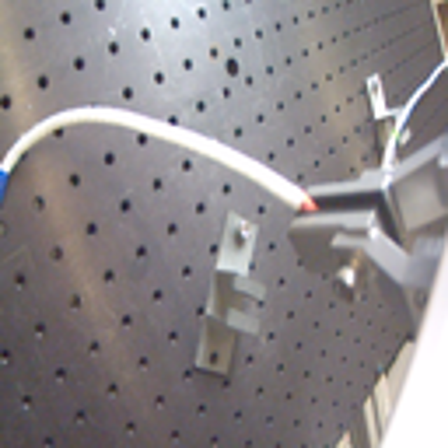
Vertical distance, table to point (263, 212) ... 0 mm
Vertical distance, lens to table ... 226 mm
